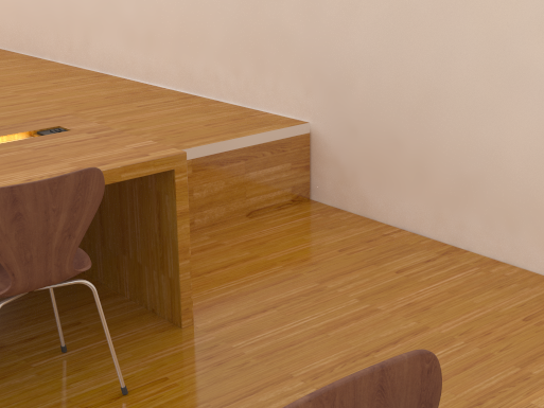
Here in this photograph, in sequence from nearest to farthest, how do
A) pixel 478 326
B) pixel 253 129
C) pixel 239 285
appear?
1. pixel 478 326
2. pixel 239 285
3. pixel 253 129

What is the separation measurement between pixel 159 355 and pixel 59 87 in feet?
8.97

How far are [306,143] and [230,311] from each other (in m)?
1.33

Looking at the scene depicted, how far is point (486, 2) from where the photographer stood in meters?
3.50

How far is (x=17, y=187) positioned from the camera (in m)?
2.35

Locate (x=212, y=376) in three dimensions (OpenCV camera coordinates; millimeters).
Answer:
(-179, 519, 2826)

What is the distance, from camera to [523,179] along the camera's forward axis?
3.54m

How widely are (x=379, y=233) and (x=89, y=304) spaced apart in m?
1.31

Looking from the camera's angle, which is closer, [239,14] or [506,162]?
[506,162]

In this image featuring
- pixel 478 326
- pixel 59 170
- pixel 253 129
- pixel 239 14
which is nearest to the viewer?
pixel 59 170

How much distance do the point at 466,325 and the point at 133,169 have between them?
1217 mm

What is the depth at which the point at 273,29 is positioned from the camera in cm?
445

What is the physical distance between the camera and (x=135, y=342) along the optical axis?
3.05 meters

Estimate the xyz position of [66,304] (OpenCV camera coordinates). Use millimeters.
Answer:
(-734, 359, 3345)

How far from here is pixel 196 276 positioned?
11.8ft

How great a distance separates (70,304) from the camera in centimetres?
334

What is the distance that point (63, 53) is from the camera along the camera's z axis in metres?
6.08

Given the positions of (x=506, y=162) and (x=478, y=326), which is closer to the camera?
(x=478, y=326)

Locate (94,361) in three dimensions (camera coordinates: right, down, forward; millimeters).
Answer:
(-552, 493, 2926)

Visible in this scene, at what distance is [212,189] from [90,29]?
2.12 m

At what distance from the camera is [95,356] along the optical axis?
2961 mm

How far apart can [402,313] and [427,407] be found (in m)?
1.78

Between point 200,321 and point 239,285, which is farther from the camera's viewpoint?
point 239,285
